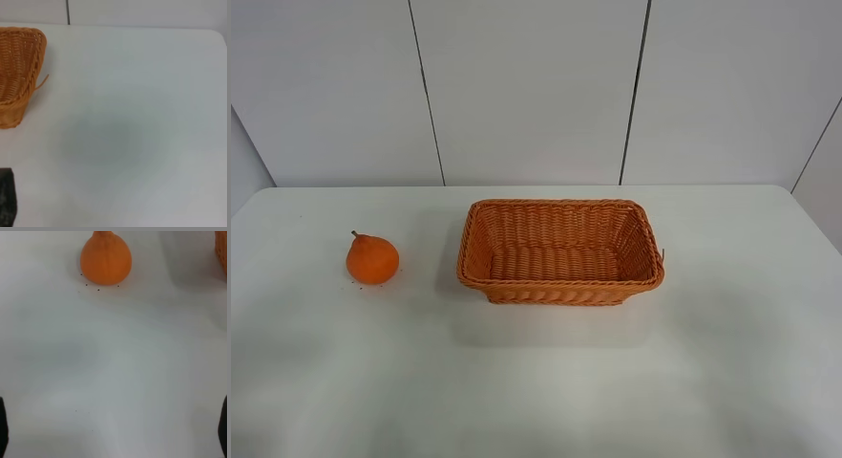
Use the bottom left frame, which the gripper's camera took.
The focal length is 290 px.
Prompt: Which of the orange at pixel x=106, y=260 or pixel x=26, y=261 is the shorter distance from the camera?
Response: orange at pixel x=106, y=260

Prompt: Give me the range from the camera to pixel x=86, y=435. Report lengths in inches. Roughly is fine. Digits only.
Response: 14

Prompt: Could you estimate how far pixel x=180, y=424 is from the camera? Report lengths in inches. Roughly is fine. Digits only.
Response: 14

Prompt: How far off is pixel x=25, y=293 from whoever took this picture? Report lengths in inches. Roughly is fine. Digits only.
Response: 19

